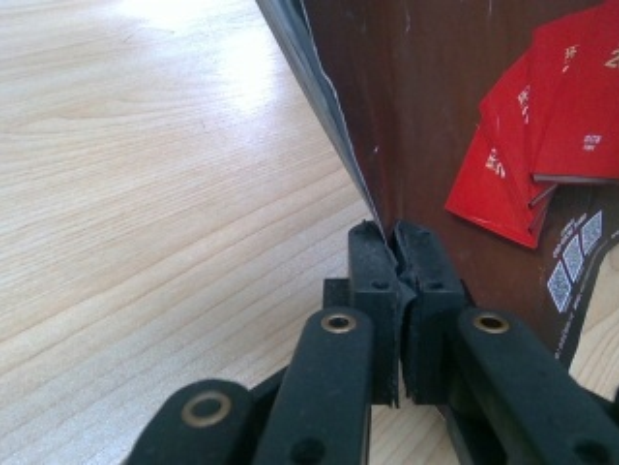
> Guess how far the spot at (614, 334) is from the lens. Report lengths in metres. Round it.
approx. 0.18 metres
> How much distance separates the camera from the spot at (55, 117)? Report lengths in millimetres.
approx. 219 millimetres
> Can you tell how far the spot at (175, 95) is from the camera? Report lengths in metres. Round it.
approx. 0.24 metres
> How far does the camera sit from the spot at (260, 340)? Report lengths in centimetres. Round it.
approx. 16 centimetres
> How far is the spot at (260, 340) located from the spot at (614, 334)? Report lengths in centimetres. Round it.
approx. 16 centimetres
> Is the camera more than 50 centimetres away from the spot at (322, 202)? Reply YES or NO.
NO
